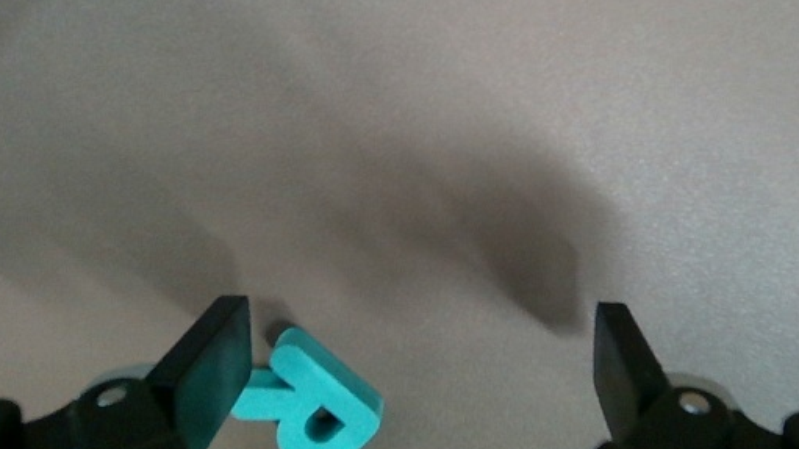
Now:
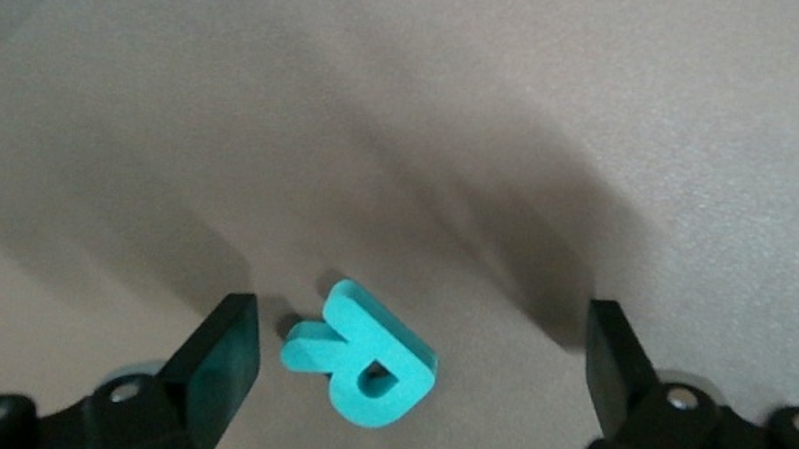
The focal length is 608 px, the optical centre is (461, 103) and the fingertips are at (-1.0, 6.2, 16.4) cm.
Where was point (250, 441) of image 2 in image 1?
out of view
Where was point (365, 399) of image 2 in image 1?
[311, 444]
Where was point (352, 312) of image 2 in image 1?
[299, 360]
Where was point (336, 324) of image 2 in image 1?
[283, 373]
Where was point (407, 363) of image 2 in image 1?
[353, 408]
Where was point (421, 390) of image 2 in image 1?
[366, 433]
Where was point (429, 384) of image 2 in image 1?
[374, 427]
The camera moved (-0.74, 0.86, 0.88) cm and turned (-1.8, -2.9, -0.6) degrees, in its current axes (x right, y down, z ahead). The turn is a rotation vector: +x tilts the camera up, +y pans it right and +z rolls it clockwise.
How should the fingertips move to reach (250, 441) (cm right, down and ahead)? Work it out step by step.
In image 1: out of view, so can't triangulate
Estimated depth ≈ 16.2 cm
Right of the camera = (x - centre x) × depth / focal length = (250 - 461) × 16.2 / 608 = -5.6 cm
Down from the camera = (y - centre y) × depth / focal length = (441 - 103) × 16.2 / 608 = 9.0 cm
From the fingertips = (right, down, depth) - fingertips = (-5.6, 9.0, 16.2) - (-1.0, 6.2, 16.4) = (-4.6, 2.8, -0.2) cm
If I closed now, would that point be between the fingertips? no
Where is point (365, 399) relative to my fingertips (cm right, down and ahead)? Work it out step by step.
In image 1: (311, 444)
Lens distortion: small
With the camera's turn undone = (311, 444) rotated by (1.8, 2.9, 0.6) degrees = (342, 414)
Parallax in x = 342 - 365 = -23 px
Pixels from centre = 342 - 461 = -119 px
Depth = (focal length × move right - pixels from centre × move ahead) / parallax = (608 × (-0.74) - (-119) × 0.88) / (-23) = (-449.92 - (-104.72)) / (-23) = -345.2 / (-23) = 15.0 cm
Right of the camera = (x - centre x) × depth / focal length = (365 - 461) × 15.0 / 608 = -2.4 cm
Down from the camera = (y - centre y) × depth / focal length = (399 - 103) × 15.0 / 608 = 7.3 cm
From the fingertips = (right, down, depth) - fingertips = (-2.4, 7.3, 15.0) - (-1.0, 6.2, 16.4) = (-1.4, 1.1, -1.4) cm
If I closed now, would that point be between the fingertips? yes
